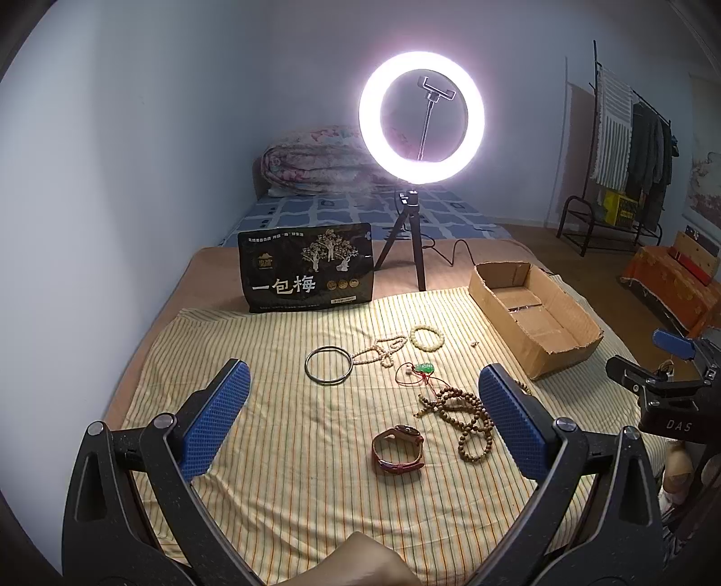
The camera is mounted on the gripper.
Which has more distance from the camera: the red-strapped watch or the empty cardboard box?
The empty cardboard box

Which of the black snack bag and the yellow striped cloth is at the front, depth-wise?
The yellow striped cloth

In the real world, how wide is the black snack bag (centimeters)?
Around 14.9 centimetres

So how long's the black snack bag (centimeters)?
Around 23.8 centimetres

